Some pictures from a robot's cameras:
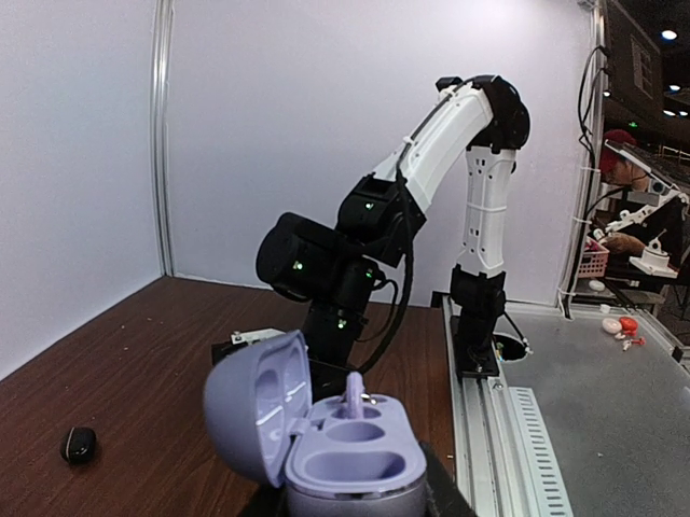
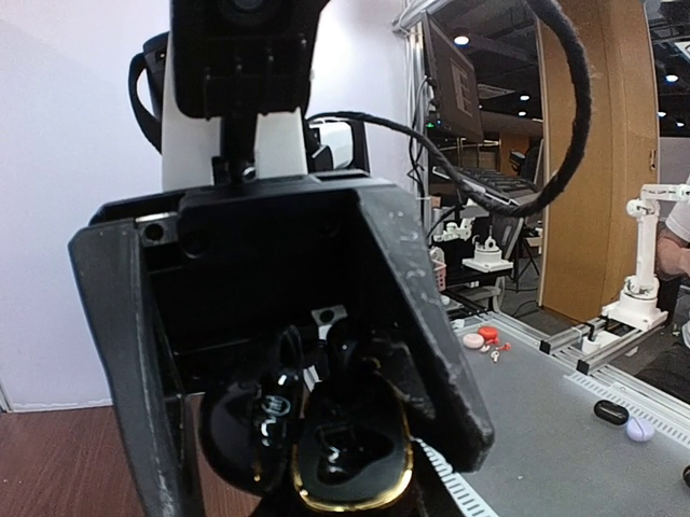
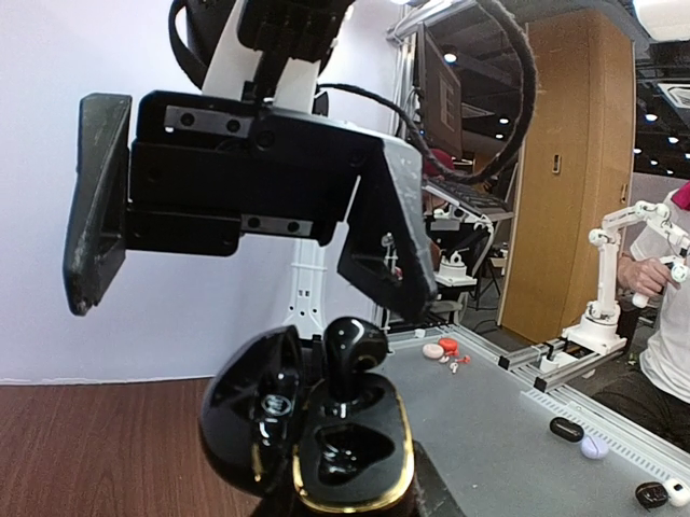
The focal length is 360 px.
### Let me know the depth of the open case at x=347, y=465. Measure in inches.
Relative to the camera, the open case at x=347, y=465 sits at a depth of 2.6 inches.

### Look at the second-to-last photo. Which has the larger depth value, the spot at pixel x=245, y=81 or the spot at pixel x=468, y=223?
Depth comparison of the spot at pixel x=245, y=81 and the spot at pixel x=468, y=223: the farther is the spot at pixel x=468, y=223.

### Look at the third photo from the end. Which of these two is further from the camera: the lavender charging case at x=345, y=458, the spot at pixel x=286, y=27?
Between the lavender charging case at x=345, y=458 and the spot at pixel x=286, y=27, the more distant from the lens is the spot at pixel x=286, y=27.

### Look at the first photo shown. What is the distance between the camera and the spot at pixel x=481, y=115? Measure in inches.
The distance from the camera to the spot at pixel x=481, y=115 is 15.2 inches.

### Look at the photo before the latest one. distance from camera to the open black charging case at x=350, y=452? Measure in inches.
The range from the camera to the open black charging case at x=350, y=452 is 2.8 inches.

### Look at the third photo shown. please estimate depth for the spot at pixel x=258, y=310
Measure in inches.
The distance between the camera and the spot at pixel x=258, y=310 comes out to 28.6 inches.

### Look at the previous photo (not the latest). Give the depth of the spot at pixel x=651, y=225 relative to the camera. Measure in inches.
In camera coordinates, the spot at pixel x=651, y=225 has a depth of 25.1 inches.

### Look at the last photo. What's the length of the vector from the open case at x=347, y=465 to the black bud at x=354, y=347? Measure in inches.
The vector from the open case at x=347, y=465 to the black bud at x=354, y=347 has a length of 1.3 inches.

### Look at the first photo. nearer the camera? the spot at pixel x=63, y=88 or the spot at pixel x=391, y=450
Weighing the spot at pixel x=63, y=88 against the spot at pixel x=391, y=450 for camera distance, the nearer is the spot at pixel x=391, y=450.

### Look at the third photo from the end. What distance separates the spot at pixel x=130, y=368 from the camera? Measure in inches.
Measured from the camera, the spot at pixel x=130, y=368 is 19.3 inches away.

